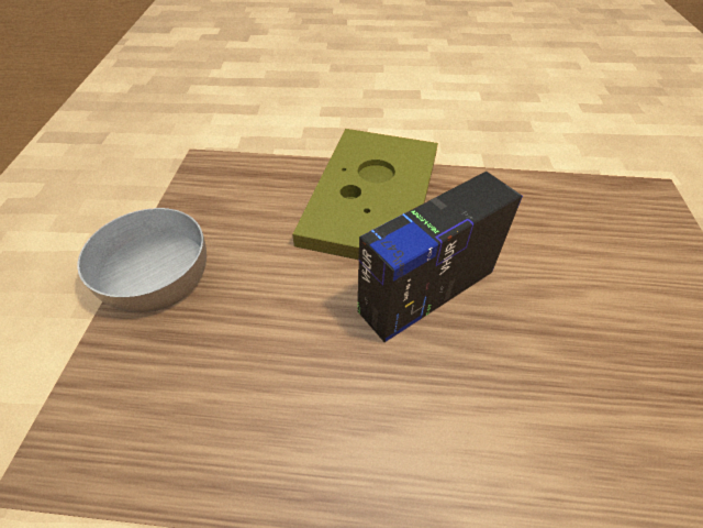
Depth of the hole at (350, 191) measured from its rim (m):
0.012 m
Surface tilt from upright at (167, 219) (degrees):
6 degrees
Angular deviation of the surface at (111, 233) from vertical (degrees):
5 degrees
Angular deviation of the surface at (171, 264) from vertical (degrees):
90 degrees
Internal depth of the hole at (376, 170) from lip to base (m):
0.006 m
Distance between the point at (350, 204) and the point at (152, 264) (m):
0.145 m
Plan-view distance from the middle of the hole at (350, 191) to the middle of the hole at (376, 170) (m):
0.033 m
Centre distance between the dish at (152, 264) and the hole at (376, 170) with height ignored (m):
0.182 m
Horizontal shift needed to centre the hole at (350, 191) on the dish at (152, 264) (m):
0.151 m
